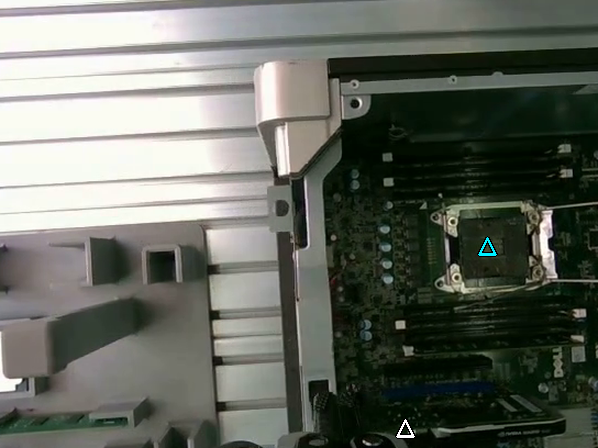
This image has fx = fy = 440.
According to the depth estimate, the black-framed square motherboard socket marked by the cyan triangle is 35.9 centimetres from the camera.
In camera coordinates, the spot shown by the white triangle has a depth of 29.0 centimetres.
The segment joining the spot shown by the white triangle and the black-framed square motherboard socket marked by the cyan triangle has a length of 16.4 centimetres.
